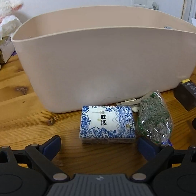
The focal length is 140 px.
The true width of the blue-and-white tissue pack at <107, 124> is 6.5 cm.
The z-distance from the camera to the round wooden table at <0, 117> is 18.9 cm.
